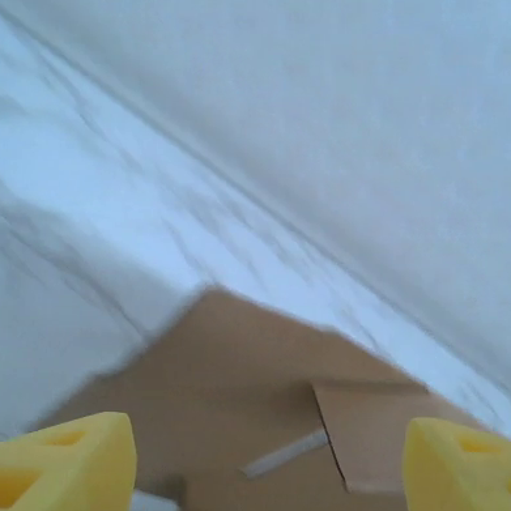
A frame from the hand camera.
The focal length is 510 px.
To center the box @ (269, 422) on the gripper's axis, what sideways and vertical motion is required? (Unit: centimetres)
0.1 centimetres to the left; 8.6 centimetres down

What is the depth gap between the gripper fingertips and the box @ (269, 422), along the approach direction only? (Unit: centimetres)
about 9.1 centimetres

